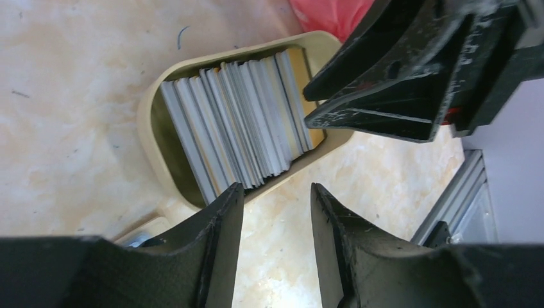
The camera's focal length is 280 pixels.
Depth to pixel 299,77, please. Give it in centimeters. Roughly 23.6 centimeters
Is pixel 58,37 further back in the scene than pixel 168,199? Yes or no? No
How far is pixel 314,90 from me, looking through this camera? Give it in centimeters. Roughly 19.5 centimeters
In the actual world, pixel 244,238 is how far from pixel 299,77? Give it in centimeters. Roughly 14.6 centimeters
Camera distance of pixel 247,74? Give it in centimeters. Roughly 19.5 centimeters
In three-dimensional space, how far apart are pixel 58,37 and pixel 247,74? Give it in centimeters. Roughly 11.5 centimeters
